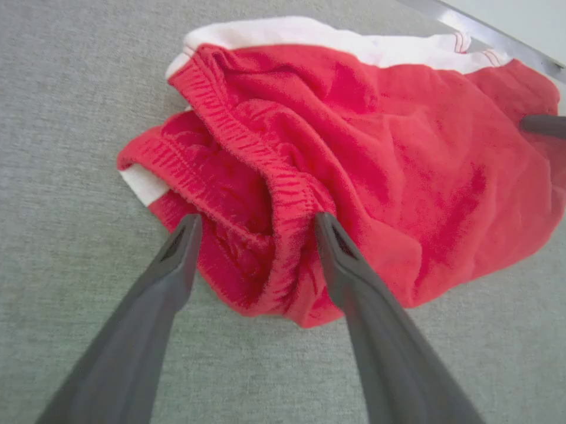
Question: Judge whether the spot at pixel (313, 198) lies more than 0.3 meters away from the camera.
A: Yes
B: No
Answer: B

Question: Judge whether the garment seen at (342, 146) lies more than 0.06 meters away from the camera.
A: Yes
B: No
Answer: A

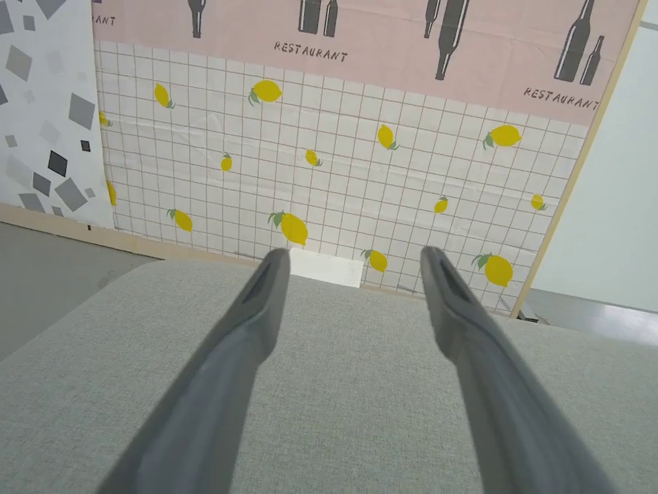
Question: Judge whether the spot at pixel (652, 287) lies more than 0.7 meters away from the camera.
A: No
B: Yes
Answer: B

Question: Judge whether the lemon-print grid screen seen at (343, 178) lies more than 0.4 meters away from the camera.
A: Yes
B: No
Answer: A

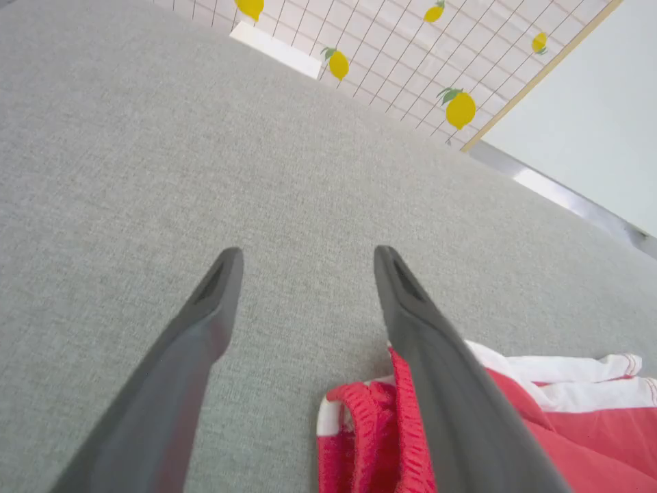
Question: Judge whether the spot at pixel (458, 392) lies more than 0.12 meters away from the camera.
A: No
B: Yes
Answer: A

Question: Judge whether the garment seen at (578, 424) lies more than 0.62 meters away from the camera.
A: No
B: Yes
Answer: A

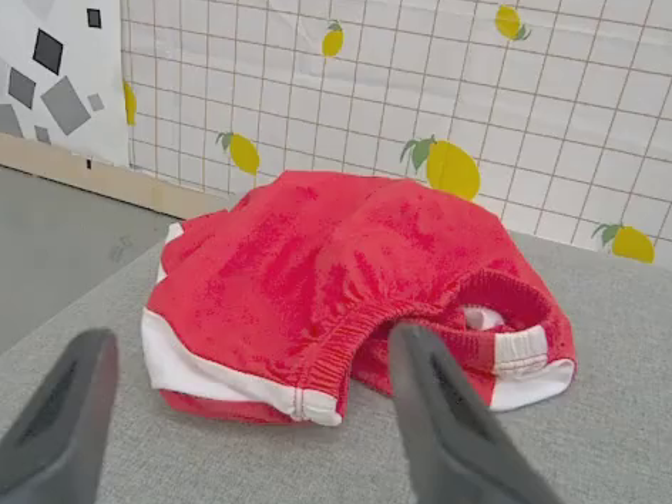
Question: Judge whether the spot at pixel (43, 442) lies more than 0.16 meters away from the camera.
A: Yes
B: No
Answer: B

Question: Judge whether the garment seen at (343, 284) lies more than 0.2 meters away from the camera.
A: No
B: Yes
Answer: B

